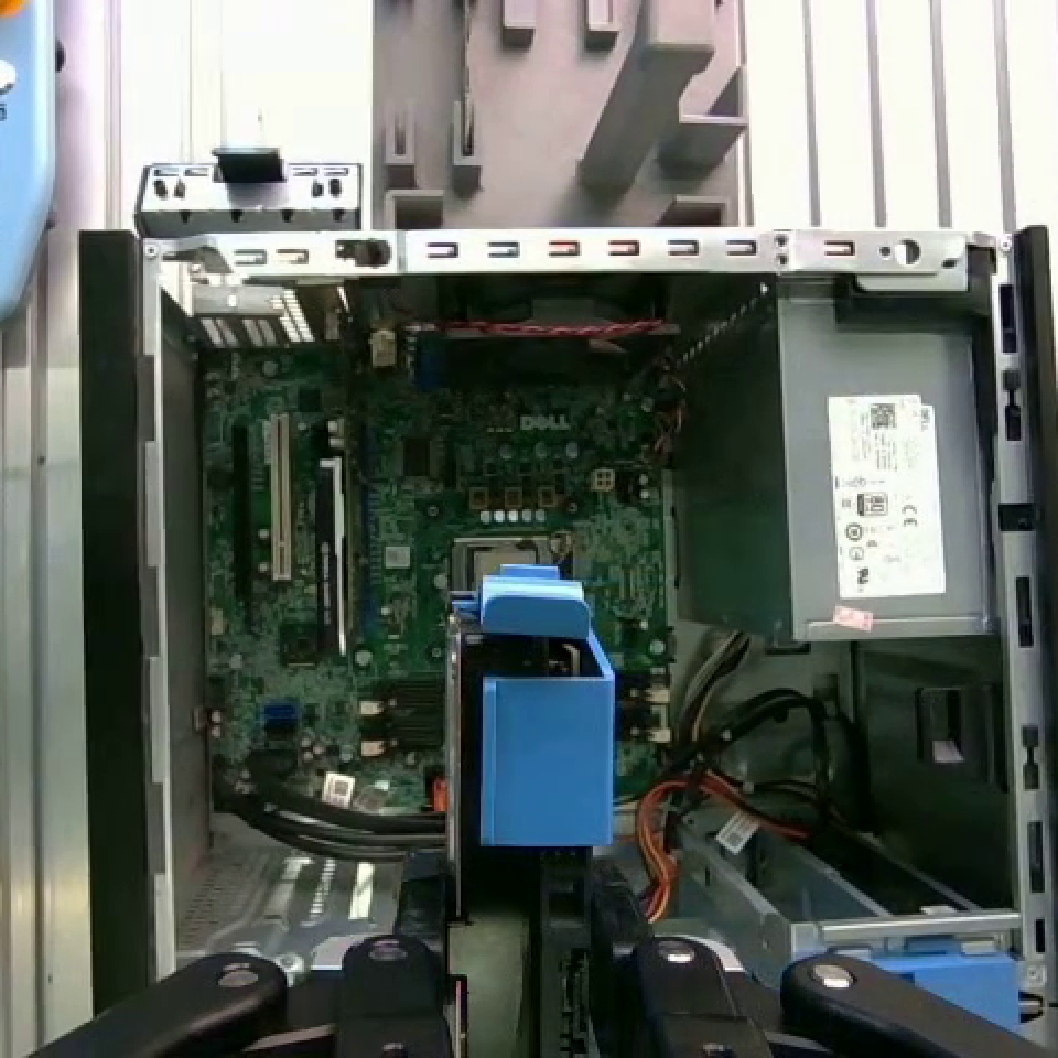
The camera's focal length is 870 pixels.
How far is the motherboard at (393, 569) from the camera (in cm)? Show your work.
True size ≈ 24.3 cm
Endpoints: (207, 574), (665, 562)
Size in the image = √((665 - 207)² + (574 - 562)²) = 458 px
Distance from the camera = focal length × true size / size in the image = 870 × 24.3 / 458 = 46.2 cm
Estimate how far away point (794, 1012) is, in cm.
10.1
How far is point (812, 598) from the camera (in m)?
0.330
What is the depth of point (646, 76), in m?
0.371
